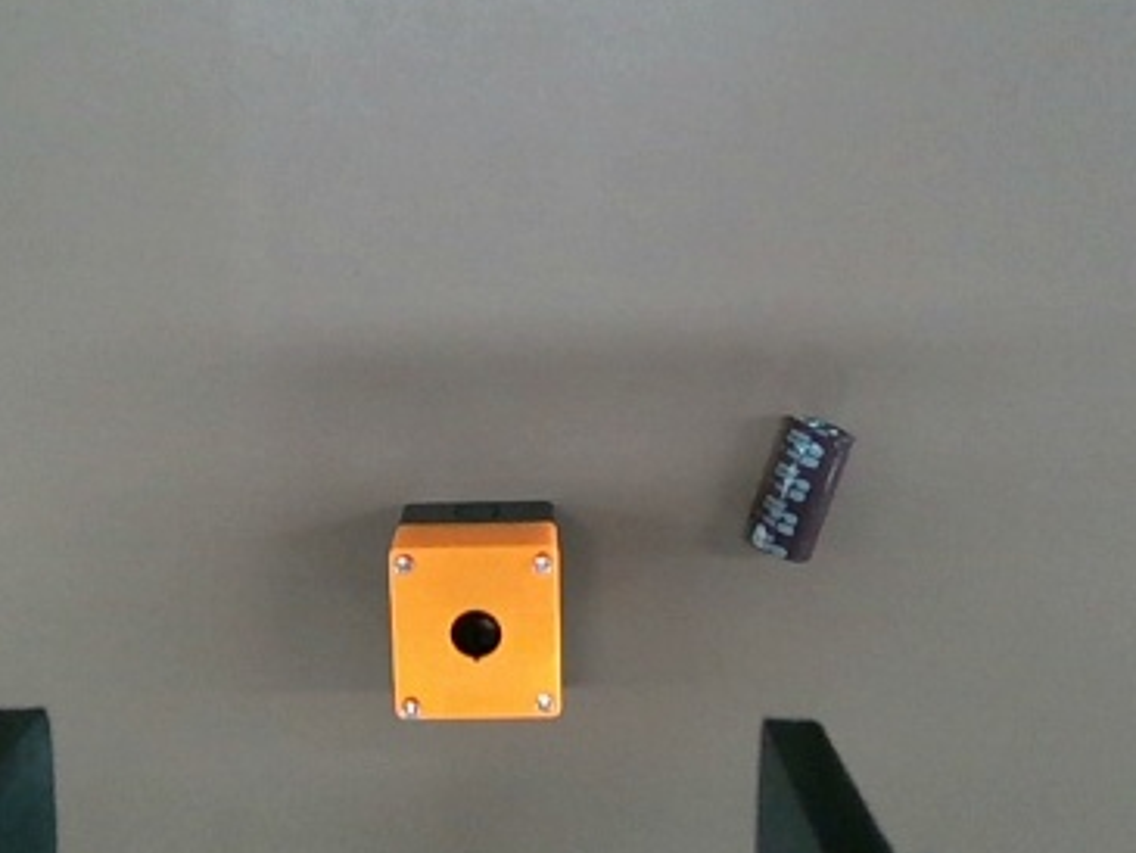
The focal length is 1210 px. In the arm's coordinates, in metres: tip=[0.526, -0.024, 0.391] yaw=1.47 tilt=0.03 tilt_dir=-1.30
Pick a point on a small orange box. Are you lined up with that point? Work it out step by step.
Small orange box: at (477, 568)
Spot straight below the gripper: (489, 330)
Gap right in the picture: about -0.005 m
Gap up in the picture: about -0.093 m
Picture right, in the arm's axes = (cos(yaw), sin(yaw)) = (cos(1.47), sin(1.47)) = (0.101, 0.995)
Picture up, in the arm's axes = (-sin(yaw), cos(yaw)) = (-0.995, 0.101)
Move = gap right * picture right + gap up * picture up = -0.005 * (0.101, 0.995) + (-0.093) * (-0.995, 0.101) = (0.092, -0.014) m
New position = tip + move = (0.526, -0.024) + (0.092, -0.014) = (0.618, -0.038) m
Length of the move = sqrt(0.092^2 + (-0.014)^2) = 0.093 m
Lined up (within 0.02 m)? 0.093 >= 0.02, so no
